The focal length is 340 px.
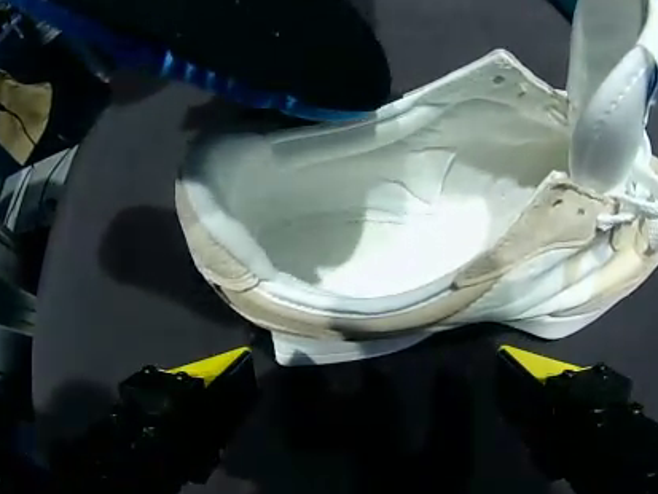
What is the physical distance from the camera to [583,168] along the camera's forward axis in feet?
0.241

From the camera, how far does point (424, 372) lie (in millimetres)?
169

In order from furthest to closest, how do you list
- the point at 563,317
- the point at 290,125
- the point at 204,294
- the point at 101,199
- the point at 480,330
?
the point at 101,199 > the point at 204,294 > the point at 480,330 > the point at 563,317 > the point at 290,125

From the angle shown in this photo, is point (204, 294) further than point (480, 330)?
Yes

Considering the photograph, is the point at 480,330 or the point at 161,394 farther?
the point at 480,330

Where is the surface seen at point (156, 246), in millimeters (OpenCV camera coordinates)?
(-124, 0, 221)

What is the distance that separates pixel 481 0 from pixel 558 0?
0.140 m

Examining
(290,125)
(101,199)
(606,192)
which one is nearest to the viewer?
(606,192)

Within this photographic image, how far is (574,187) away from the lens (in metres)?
0.079

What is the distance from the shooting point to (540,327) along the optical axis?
15.2 centimetres

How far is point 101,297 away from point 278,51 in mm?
233

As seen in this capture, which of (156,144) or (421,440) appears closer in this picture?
(421,440)

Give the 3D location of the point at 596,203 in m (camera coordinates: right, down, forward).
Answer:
(0.087, -0.014, 0.085)

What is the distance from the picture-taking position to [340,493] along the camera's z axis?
0.148 meters

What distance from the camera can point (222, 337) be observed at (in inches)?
7.50

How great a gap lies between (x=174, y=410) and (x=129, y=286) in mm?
182

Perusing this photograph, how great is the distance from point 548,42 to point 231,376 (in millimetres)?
423

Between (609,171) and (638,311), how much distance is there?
166mm

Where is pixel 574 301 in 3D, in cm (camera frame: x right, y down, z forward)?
(11.1, 2.7, 12.4)

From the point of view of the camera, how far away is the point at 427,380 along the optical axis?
6.57 inches

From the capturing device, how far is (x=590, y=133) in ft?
0.206

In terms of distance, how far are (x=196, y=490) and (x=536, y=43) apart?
1.617 feet

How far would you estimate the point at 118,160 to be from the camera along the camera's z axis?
0.862 ft
